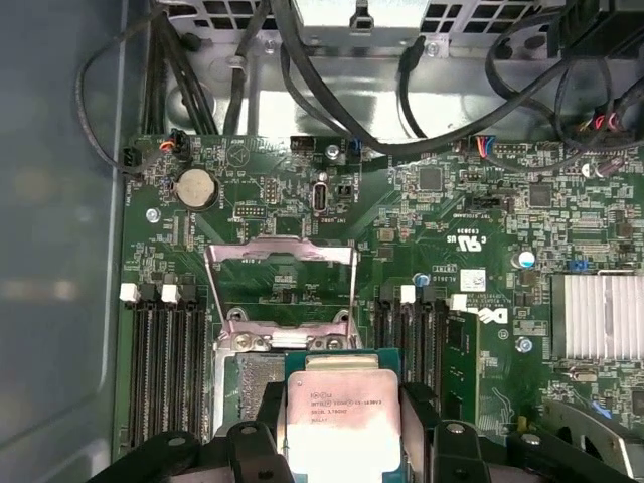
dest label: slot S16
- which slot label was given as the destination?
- The destination is slot S16.
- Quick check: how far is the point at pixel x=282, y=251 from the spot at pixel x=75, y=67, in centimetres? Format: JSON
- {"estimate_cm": 12.3}
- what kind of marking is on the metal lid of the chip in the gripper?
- engraved lines of text
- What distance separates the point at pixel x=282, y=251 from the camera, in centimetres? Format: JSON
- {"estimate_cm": 20.2}
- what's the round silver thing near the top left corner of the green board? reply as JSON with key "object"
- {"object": "coin cell battery"}
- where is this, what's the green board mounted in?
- an open metal computer chassis
